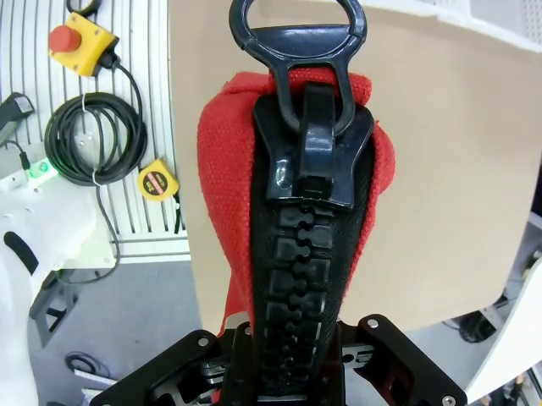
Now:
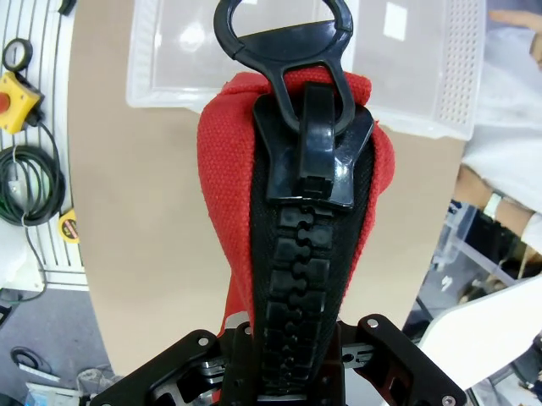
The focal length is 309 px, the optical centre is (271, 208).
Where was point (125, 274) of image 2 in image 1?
hidden
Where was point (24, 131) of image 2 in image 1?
[95, 77]
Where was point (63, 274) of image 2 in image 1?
[140, 244]
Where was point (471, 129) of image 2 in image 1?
out of view
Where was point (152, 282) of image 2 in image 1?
hidden
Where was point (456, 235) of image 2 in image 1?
hidden
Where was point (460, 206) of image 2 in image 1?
hidden
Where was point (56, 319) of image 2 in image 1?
[115, 319]
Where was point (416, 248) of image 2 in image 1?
[522, 179]
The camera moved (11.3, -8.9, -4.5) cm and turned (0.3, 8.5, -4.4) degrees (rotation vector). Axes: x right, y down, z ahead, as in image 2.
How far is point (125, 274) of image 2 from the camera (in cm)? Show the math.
Same point in image 1: hidden, so can't triangulate
Estimated depth ≈ 40.4 cm
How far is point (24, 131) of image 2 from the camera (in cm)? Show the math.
Same point in image 1: (95, 77)
Lens distortion: too large to triangulate
Estimated depth ≈ 39.7 cm
